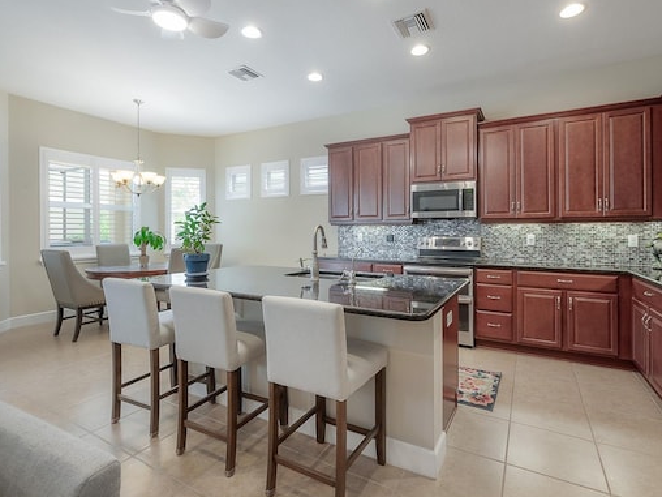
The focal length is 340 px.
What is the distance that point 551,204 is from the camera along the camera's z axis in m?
3.53

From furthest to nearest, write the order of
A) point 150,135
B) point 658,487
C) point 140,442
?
point 150,135 → point 140,442 → point 658,487

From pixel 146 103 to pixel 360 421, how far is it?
5.02m

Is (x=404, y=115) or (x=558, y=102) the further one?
(x=404, y=115)

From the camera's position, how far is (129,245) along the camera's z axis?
6033 mm

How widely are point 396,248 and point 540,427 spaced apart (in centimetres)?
286

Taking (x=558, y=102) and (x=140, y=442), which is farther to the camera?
(x=558, y=102)

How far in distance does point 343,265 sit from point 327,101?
2285mm

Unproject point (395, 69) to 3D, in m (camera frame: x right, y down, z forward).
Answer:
(0.73, -1.99, 3.73)

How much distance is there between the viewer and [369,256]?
196 inches

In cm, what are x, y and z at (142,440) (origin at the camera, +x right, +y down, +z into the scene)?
(-117, 120, 224)

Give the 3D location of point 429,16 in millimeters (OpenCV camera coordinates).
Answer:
(827, -1928, 2757)

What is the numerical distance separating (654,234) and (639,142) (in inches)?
37.0

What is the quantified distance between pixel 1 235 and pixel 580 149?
7.00 m

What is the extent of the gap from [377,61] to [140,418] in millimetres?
3803

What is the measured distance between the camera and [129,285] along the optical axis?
2.22 m

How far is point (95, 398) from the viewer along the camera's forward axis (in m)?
2.81

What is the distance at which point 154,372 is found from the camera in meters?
2.22

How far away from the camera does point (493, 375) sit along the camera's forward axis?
3.03 meters

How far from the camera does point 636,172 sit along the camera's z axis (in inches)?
123

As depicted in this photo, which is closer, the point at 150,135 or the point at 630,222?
the point at 630,222

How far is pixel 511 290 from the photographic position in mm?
3520

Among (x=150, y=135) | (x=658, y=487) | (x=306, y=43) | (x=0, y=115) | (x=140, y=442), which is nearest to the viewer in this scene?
(x=658, y=487)
